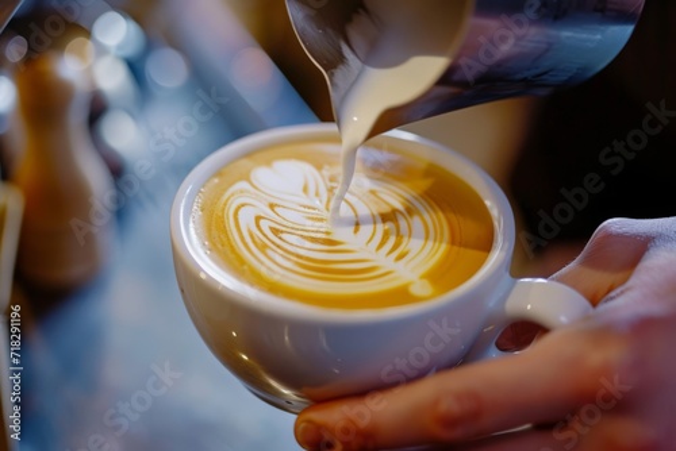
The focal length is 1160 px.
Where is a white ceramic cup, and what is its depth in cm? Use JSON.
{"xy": [357, 338], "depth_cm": 33.9}
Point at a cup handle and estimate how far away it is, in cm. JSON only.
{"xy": [532, 309], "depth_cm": 36.1}
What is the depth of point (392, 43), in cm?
40.9
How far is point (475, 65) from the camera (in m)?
0.347
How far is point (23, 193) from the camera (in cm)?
50.5
